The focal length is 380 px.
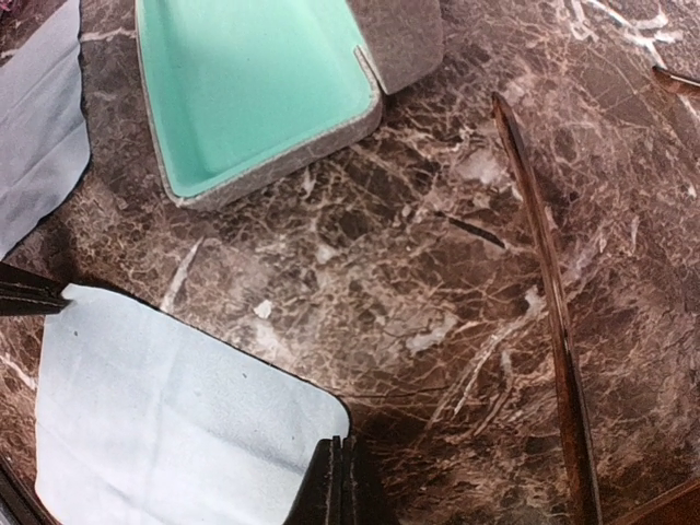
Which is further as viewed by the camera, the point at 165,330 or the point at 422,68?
the point at 165,330

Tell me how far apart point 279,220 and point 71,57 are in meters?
0.153

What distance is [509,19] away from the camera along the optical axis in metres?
0.100

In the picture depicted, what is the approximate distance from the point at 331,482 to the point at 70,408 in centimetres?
12.4

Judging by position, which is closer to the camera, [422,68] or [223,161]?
[422,68]

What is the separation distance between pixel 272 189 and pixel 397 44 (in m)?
0.060

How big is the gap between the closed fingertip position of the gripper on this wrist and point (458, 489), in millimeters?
39

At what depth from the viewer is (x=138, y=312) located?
118 millimetres

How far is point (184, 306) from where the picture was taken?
115 millimetres

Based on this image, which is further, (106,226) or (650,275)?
(106,226)

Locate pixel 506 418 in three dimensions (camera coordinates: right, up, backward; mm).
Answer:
(48, -44, -94)

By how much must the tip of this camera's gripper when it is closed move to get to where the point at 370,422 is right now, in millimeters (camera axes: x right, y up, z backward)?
(8, 6, -8)

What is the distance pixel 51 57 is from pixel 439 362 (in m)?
0.237

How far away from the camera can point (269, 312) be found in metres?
0.109

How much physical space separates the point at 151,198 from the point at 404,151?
87 mm

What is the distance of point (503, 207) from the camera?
98 mm

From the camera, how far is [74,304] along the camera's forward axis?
12.3 cm

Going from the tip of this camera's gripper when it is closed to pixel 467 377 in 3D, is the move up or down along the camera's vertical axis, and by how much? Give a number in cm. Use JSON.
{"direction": "up", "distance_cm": 2.0}

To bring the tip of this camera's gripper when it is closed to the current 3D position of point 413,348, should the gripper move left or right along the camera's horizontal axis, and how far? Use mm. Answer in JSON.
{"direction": "right", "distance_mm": 20}

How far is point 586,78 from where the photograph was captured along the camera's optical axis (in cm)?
9.4

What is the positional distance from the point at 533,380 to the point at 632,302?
40 millimetres

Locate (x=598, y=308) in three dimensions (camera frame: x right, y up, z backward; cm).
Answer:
(7.5, -1.3, -9.1)

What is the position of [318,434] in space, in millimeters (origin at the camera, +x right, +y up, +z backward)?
(-6, -51, -103)

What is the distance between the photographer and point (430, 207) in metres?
0.102

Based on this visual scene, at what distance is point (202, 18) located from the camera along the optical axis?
0.119 meters
